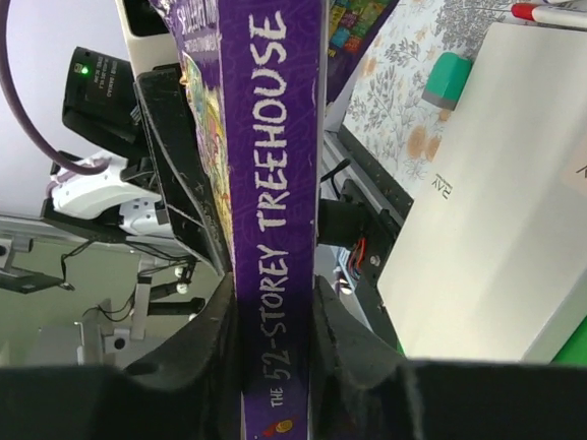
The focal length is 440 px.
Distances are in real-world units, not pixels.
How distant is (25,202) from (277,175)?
89.7 cm

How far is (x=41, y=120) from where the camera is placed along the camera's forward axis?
29.80 inches

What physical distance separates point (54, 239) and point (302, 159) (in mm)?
926

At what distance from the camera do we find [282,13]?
3.24 inches

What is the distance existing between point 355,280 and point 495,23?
349 millimetres

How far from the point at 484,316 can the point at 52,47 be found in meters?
0.74

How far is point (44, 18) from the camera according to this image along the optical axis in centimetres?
68.4

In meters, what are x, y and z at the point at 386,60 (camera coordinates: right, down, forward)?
(0.132, -0.230, 0.638)

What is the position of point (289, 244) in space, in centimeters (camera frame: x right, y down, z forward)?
(-0.1, 0.6, 10.6)

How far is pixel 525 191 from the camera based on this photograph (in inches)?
13.08

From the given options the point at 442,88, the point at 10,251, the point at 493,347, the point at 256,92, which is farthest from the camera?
the point at 10,251

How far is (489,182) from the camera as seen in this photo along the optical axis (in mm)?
376

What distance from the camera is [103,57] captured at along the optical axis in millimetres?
309

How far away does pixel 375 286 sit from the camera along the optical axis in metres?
0.55

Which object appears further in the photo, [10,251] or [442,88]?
[10,251]

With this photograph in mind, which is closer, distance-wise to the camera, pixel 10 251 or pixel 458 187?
pixel 458 187

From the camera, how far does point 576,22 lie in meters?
0.33

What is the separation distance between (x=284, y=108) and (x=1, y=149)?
0.87 metres

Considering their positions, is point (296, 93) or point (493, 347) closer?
point (296, 93)

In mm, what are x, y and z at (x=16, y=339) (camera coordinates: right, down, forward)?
(-2170, 941, 3338)

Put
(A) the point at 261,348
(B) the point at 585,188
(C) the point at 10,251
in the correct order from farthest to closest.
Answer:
(C) the point at 10,251 > (B) the point at 585,188 > (A) the point at 261,348

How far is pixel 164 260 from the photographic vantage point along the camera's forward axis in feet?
3.05

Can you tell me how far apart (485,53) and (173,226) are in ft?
1.12
